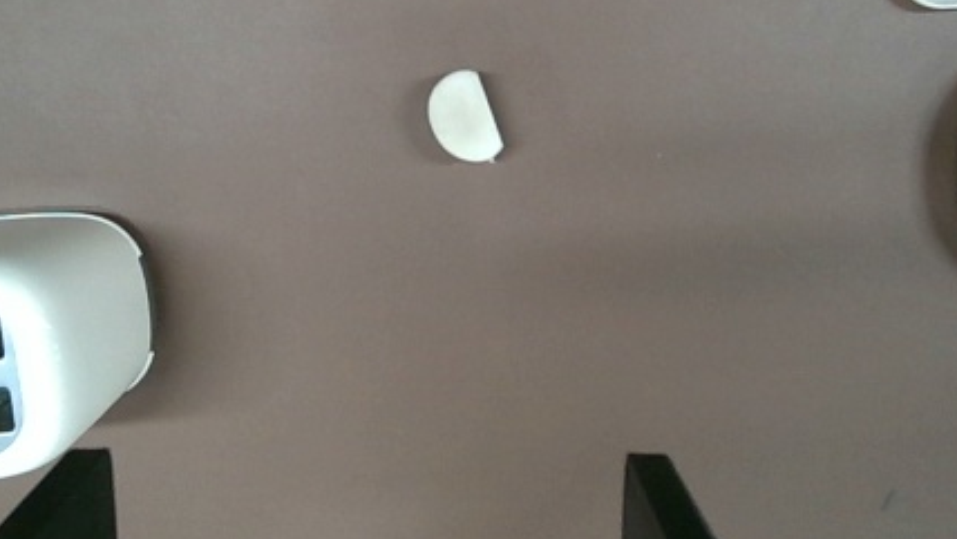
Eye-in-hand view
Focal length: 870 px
- The bun: how wide, in inches?
- About 1.8 inches, judging by the image.
- How long is it, the bun, in inches?
- Around 2.5 inches long.
- How far is the bun from me, looking through this camera, in inches?
- About 23.0 inches from the camera.
